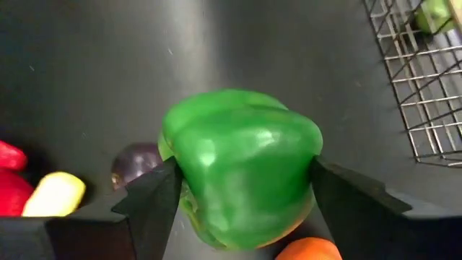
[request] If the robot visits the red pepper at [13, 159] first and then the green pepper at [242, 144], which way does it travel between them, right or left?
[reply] right
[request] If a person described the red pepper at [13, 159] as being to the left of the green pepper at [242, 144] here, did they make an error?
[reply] no
